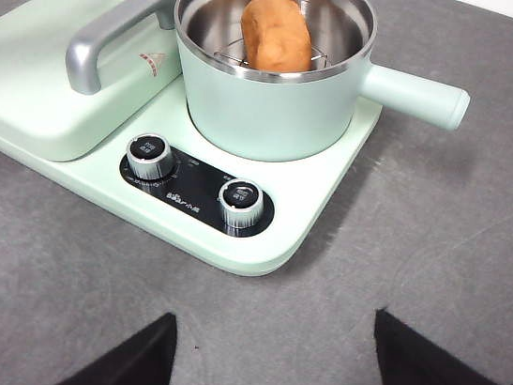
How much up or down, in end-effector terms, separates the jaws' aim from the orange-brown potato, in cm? up: 9 cm
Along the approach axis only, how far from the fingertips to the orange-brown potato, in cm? around 25 cm
